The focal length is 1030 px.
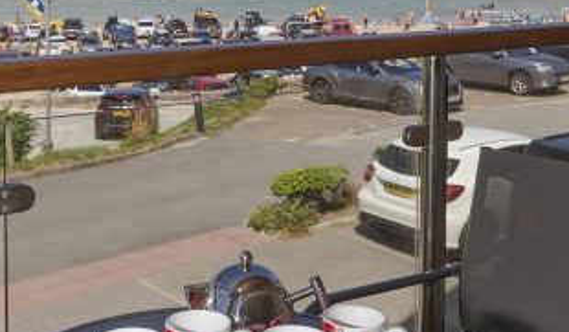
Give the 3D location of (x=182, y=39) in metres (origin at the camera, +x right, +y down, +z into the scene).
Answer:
(-5.04, -6.27, 50.88)

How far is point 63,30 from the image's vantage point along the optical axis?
54832 mm

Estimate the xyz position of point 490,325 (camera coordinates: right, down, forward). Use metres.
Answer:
(0.43, 0.33, 2.16)

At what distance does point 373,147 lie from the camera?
243 centimetres

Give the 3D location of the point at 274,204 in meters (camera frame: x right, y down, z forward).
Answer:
(-0.02, 0.08, 2.24)

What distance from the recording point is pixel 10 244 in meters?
1.78

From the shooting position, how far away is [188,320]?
1.32 meters

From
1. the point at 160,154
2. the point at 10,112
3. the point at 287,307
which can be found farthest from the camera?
the point at 160,154

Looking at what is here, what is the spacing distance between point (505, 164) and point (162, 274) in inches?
29.7

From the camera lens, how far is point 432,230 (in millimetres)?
2491

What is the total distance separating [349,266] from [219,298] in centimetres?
89

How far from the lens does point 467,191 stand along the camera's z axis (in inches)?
90.6

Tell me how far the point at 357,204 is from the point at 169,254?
20.7 inches

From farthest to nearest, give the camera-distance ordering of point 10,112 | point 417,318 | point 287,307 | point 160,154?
point 417,318, point 160,154, point 10,112, point 287,307

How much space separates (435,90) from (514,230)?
457 mm

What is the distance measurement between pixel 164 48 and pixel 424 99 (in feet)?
2.49

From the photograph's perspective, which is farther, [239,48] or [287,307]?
[239,48]

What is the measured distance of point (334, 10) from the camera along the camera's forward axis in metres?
77.2

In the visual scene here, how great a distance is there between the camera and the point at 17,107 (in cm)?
177

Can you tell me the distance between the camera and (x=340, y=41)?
230 centimetres

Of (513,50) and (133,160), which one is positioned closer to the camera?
(133,160)

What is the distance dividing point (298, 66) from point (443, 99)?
45cm
